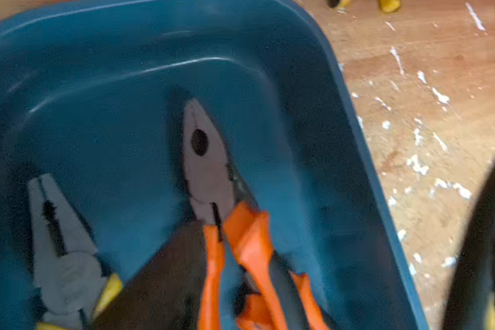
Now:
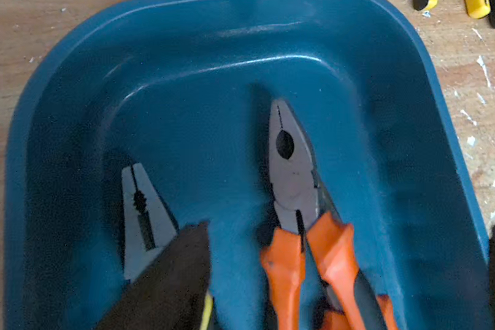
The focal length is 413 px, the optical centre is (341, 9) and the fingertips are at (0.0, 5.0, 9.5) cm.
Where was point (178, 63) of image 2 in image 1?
[86, 73]
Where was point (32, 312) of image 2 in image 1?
out of view
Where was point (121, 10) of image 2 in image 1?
[17, 22]
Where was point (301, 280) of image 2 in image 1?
[219, 268]
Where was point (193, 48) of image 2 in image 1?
[101, 57]
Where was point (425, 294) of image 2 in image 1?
[341, 267]
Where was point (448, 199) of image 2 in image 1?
[356, 180]
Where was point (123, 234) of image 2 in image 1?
[31, 244]
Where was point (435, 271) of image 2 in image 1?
[349, 244]
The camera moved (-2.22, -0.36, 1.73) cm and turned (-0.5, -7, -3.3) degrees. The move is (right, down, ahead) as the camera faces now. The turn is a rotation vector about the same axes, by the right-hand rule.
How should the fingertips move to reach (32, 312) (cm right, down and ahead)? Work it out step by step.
Match in image 1: out of view, so can't triangulate
Depth ≈ 11.9 cm
Right of the camera ≈ -8.9 cm
Down from the camera ≈ 8.2 cm
From the fingertips = (right, down, depth) − fingertips = (-8.9, 8.2, 11.9) − (0.0, 5.0, 9.5) = (-8.9, 3.2, 2.4) cm
If I closed now, would that point be between the fingertips? no
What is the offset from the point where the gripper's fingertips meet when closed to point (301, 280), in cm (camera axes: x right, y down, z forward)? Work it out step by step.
Match in image 1: (219, 268)
Lens distortion: small
Without the rotation = (219, 268) rotated by (0.5, 7, 3.3) degrees = (259, 250)
Disparity in x = 259 − 301 = -42 px
Pixels from centre = 259 − 341 = -82 px
Depth = (focal length × move right − pixels from centre × move ahead) / disparity = (413 × (-2.22) − (-82) × 1.73) / (-42) = (-916.86 − (-141.86)) / (-42) = -775 / (-42) = 18.5 cm
Right of the camera ≈ -1.8 cm
Down from the camera ≈ 11.4 cm
From the fingertips = (right, down, depth) − fingertips = (-1.8, 11.4, 18.5) − (0.0, 5.0, 9.5) = (-1.8, 6.4, 9.0) cm
If I closed now, would that point be between the fingertips? no
